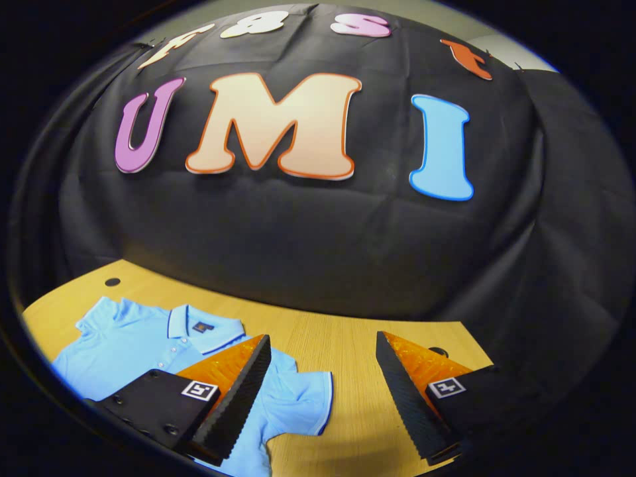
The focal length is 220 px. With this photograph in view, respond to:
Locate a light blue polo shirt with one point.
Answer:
[126, 344]

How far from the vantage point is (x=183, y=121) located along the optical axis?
0.350 metres

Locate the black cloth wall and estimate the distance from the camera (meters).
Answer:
(324, 238), 0.425 meters

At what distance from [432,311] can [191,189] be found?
2.228 feet

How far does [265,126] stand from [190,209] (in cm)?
26.3

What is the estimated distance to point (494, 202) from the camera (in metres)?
0.387

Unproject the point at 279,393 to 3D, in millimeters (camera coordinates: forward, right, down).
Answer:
(232, -60, 262)

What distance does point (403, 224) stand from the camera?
411 millimetres

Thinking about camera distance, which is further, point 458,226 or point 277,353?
point 458,226

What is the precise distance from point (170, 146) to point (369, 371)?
67.5 cm

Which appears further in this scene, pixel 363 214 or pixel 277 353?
pixel 363 214

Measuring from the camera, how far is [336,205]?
0.409m

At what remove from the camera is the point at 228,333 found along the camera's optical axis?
34.1 centimetres

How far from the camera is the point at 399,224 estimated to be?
1.351 feet

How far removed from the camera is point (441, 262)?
429 millimetres

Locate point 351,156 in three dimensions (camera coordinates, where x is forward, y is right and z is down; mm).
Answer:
(387, 65, -185)

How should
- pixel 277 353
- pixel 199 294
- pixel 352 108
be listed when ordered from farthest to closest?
pixel 199 294 → pixel 352 108 → pixel 277 353

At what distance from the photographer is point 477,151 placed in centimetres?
36.3

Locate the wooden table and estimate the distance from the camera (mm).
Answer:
(338, 332), 398 mm

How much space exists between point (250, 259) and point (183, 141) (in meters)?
0.355
